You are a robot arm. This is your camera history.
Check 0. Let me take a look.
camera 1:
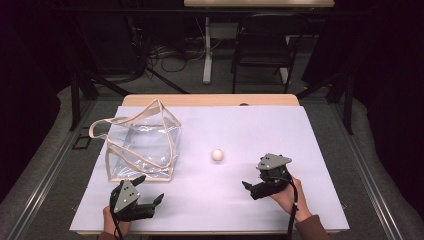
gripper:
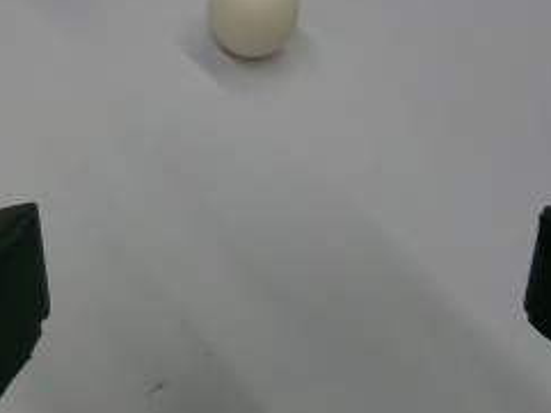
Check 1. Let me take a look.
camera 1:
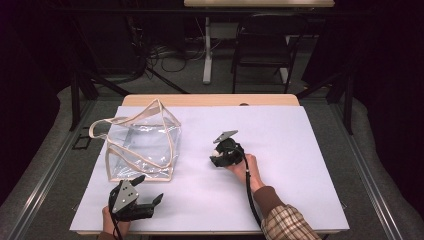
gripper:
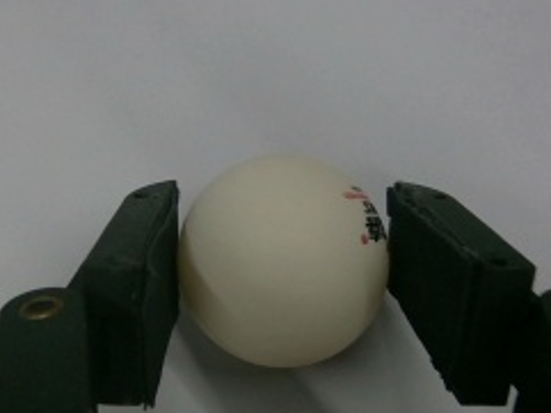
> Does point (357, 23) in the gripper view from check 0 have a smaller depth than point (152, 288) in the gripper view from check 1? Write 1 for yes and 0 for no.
0
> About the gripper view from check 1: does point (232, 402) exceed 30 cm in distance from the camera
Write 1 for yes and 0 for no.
0
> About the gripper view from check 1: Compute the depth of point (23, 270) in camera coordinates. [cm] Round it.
11 cm.
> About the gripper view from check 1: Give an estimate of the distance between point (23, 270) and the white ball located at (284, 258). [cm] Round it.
7 cm.
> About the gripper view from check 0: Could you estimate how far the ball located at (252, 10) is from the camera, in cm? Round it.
20 cm.
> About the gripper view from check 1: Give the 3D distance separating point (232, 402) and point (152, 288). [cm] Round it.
4 cm.
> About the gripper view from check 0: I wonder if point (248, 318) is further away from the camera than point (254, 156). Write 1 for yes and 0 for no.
0
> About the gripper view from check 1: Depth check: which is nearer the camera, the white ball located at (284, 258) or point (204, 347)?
The white ball located at (284, 258).
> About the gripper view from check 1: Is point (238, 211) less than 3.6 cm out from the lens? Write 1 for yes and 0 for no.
0
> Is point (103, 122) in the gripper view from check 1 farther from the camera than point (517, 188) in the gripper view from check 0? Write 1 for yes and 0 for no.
0
